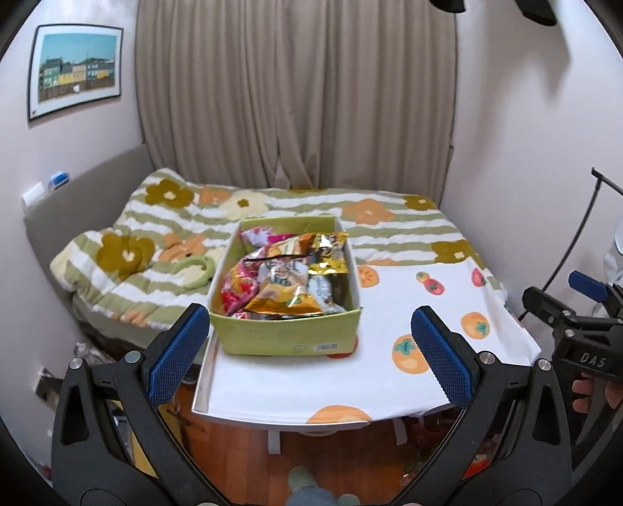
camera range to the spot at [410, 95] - 1.23 m
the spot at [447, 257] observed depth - 0.94 m
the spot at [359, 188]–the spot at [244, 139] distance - 0.82 m
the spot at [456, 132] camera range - 1.22 m
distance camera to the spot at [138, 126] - 1.16 m
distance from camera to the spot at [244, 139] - 1.40 m
